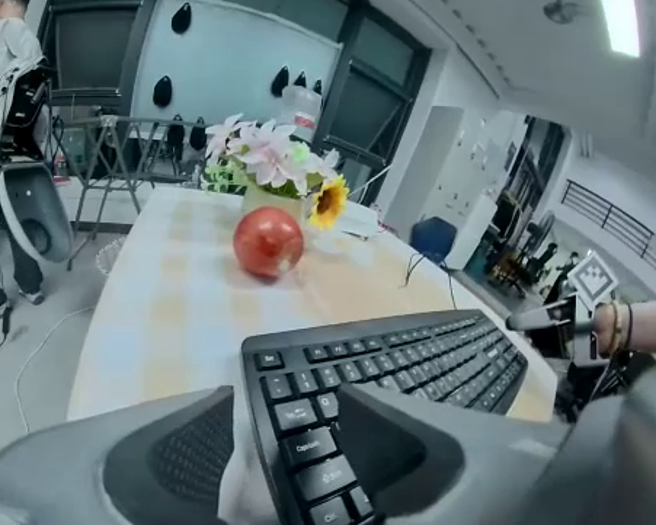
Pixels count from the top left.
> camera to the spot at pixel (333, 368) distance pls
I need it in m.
Roughly 0.146 m.
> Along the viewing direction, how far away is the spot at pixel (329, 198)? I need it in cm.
Roughly 33.3 cm.
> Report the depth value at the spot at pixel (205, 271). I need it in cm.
Roughly 22.4 cm.
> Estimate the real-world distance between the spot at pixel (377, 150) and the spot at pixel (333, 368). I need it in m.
Roughly 2.823 m.
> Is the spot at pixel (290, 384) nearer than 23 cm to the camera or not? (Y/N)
Y.
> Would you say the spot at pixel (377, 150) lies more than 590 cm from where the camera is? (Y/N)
N.
